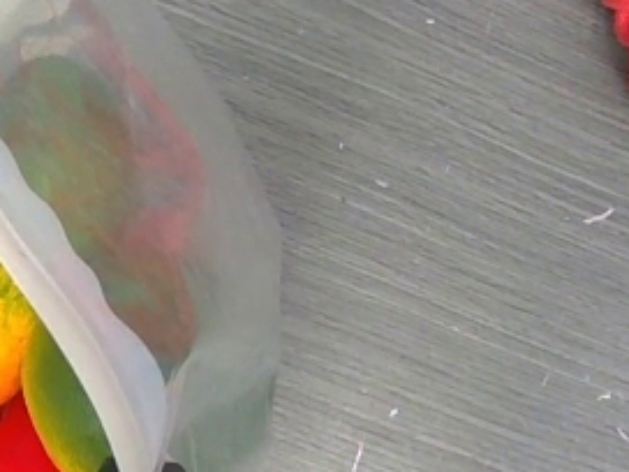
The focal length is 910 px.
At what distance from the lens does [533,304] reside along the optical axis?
384 mm

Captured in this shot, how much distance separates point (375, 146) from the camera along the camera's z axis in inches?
14.68

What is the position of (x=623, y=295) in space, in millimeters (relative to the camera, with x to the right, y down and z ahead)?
(122, 25, 392)

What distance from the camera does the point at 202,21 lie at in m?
0.360

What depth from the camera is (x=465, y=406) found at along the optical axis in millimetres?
378

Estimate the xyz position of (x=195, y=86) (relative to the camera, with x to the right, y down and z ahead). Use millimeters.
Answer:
(-46, -57, 357)

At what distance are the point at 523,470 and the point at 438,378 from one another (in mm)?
53

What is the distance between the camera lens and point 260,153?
36.4cm

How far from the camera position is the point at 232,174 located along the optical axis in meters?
0.358

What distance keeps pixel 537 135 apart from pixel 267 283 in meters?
0.121

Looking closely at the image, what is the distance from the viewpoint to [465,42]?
0.381 metres

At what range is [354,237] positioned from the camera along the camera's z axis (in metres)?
0.371

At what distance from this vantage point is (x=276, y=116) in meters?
0.365

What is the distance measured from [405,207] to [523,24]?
8.3 cm

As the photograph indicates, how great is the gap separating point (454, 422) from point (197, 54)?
0.178m

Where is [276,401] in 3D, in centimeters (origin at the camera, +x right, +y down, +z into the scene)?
(-1.5, 6.6, 36.3)
